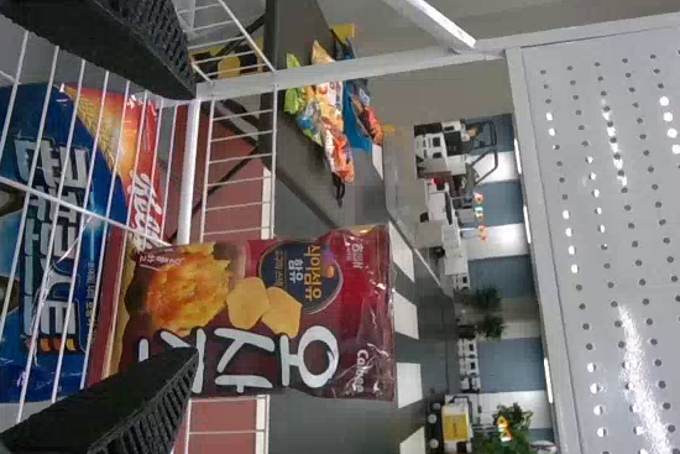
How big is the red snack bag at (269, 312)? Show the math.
Actual span ≈ 21.0 cm
Opposite edges: (130, 312), (390, 312)
Apparent span = 390 − 130 = 260 px
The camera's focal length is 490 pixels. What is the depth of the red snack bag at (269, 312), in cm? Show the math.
Depth = focal length × actual span / apparent span = 490 × 21.0 / 260 = 39.6 cm
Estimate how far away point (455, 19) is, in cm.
196.6
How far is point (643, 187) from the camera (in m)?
0.417
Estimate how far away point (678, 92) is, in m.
0.435
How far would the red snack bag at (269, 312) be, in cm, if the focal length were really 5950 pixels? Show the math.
Depth = focal length × actual span / apparent span = 5950 × 21.0 / 260 = 480.6 cm
